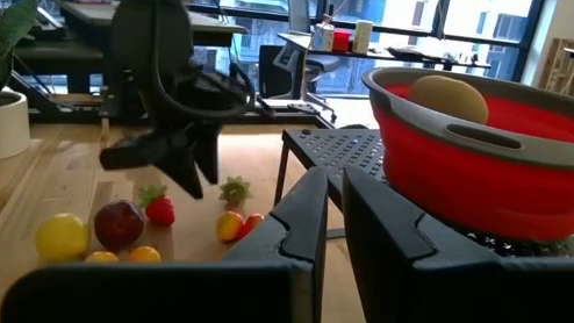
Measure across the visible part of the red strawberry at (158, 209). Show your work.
Actual span ≈ 4.8 cm
Edges: (149, 187), (165, 225)
Span in pixels = √((165 - 149)² + (225 - 187)²) = 41 px
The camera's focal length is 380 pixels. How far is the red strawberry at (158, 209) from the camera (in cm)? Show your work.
Distance = focal length × actual span / span in pixels = 380 × 4.8 / 41 = 44.5 cm
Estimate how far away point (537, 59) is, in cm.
419.7
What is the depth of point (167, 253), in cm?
38.4
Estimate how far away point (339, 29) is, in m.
2.627
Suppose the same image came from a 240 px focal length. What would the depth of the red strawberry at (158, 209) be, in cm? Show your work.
Distance = focal length × actual span / span in pixels = 240 × 4.8 / 41 = 28.1 cm
